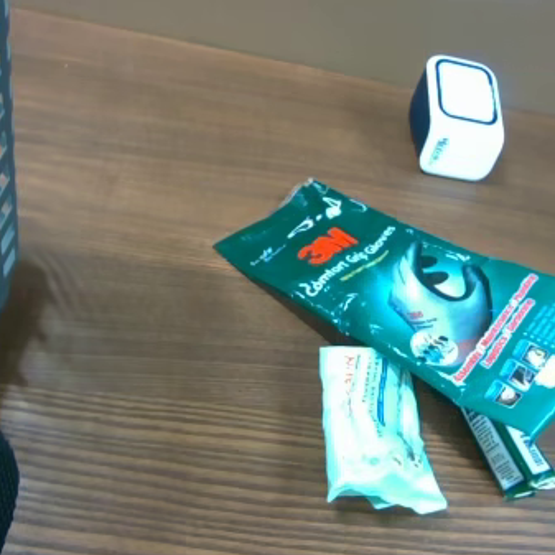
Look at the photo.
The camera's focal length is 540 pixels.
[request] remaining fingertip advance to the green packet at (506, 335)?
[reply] 23.6cm
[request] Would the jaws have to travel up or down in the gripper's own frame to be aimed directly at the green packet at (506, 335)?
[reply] down
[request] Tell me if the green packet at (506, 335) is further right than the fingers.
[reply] yes
